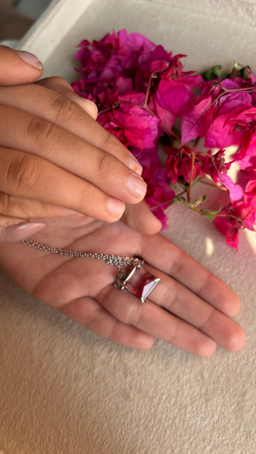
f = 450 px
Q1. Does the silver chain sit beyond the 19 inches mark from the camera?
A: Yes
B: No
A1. B

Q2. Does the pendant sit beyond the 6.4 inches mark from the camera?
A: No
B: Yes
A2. B

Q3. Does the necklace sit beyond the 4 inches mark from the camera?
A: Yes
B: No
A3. A

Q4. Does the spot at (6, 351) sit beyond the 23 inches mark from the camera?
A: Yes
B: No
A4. B

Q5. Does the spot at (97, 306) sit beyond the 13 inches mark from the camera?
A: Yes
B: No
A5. B

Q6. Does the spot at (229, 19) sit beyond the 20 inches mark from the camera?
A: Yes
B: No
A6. B

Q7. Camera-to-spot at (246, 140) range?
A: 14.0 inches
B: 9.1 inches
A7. B

